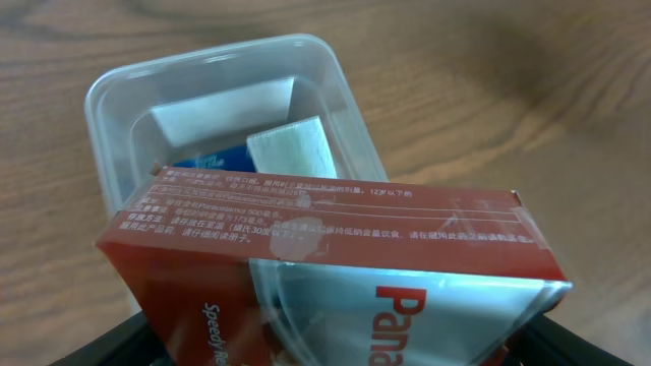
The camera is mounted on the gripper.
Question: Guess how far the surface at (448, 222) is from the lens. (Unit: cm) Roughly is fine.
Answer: 6

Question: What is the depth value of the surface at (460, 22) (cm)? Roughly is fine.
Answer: 35

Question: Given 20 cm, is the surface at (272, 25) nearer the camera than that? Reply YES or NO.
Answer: NO.

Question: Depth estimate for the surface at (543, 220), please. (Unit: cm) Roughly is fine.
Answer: 31

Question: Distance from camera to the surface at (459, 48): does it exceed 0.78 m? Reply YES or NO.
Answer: NO.

